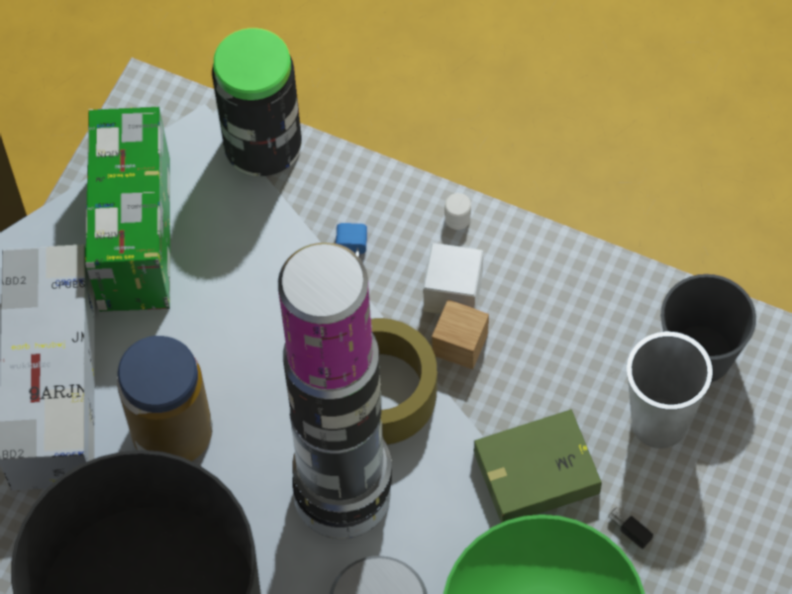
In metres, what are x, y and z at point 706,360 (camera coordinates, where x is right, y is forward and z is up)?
(0.263, 2.036, -0.054)

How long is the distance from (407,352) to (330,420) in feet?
0.93

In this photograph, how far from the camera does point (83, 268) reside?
2132 mm

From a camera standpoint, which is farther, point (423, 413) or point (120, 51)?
point (120, 51)

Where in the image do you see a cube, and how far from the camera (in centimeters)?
(460,334), 213.0 centimeters

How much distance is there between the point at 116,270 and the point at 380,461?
30.3 centimetres

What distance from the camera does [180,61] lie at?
313.1cm

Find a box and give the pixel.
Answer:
[46,364]

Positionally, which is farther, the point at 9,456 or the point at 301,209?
the point at 301,209

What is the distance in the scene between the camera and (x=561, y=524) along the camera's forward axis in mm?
2050

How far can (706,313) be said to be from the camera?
215.2 centimetres

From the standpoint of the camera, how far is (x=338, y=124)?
3083 mm

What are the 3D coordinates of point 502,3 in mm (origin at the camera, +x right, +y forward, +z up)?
(140, 3162, 386)

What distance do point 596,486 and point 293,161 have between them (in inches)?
16.96

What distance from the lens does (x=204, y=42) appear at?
314.4 cm

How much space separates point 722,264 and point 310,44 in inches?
24.14

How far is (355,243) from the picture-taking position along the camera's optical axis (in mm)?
2195

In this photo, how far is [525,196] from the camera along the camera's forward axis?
303.0 cm

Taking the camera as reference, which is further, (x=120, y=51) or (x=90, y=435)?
(x=120, y=51)
